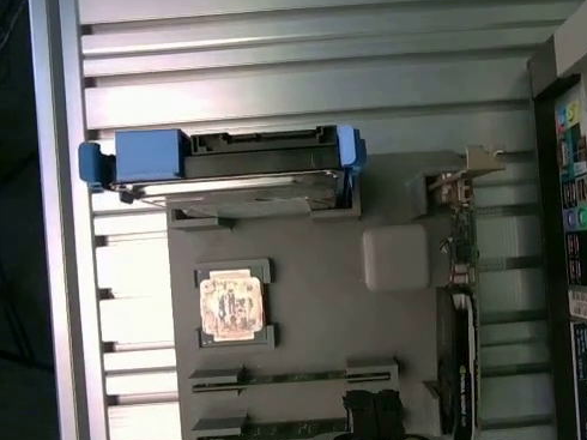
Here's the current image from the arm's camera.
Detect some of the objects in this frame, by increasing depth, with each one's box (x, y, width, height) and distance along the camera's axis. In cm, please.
blue and black bracket: [79, 126, 288, 63], 19.2 cm
white square block: [363, 224, 67, 67], 20.7 cm

